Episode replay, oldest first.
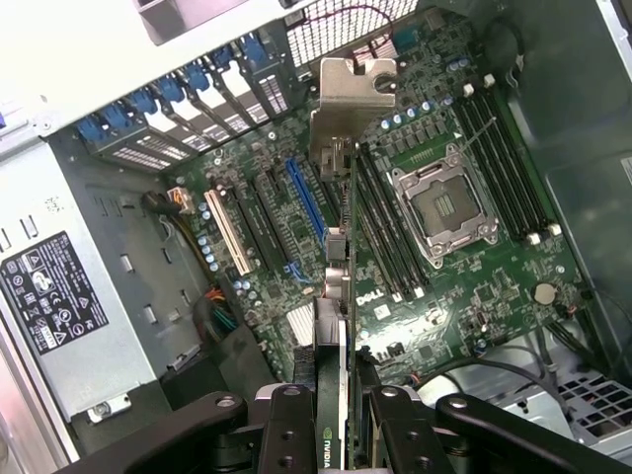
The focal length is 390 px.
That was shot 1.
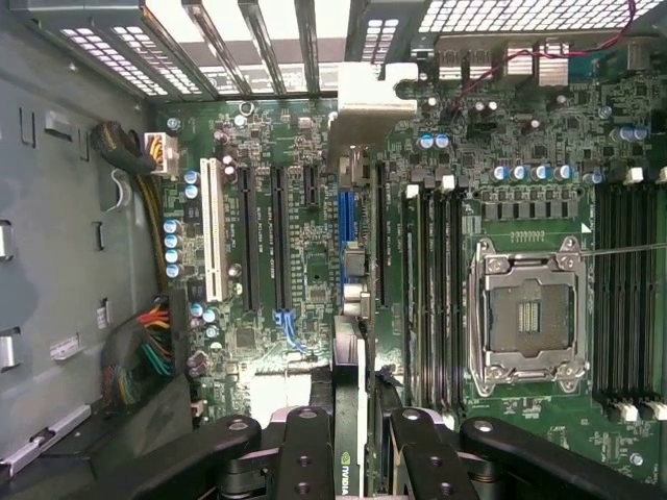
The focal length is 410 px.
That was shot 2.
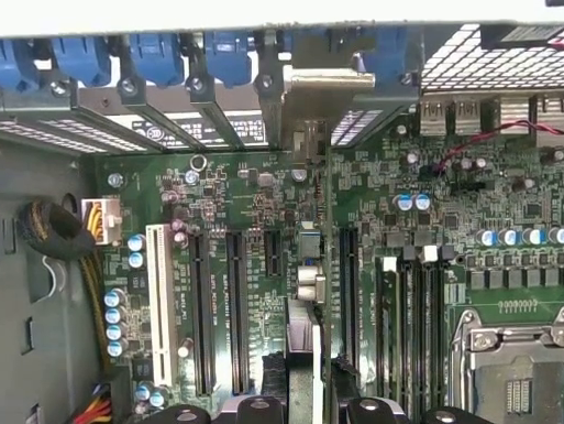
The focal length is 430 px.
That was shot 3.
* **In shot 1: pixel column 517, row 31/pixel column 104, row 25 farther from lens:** Pixel column 104, row 25.
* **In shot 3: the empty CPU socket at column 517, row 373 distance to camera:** 9.3 in.
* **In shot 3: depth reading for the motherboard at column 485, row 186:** 8.9 in.
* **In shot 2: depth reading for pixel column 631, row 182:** 9.6 in.
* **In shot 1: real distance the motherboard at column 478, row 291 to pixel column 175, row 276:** 10.8 in.
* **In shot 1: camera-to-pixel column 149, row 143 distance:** 11.8 in.
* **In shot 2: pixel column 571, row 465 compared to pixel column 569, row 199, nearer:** Pixel column 571, row 465.
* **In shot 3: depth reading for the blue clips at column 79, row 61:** 4.6 in.
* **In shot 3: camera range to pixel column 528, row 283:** 9.1 in.
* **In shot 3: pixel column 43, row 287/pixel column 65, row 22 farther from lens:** Pixel column 43, row 287.
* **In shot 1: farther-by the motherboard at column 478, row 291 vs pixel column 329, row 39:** 2.3 in.
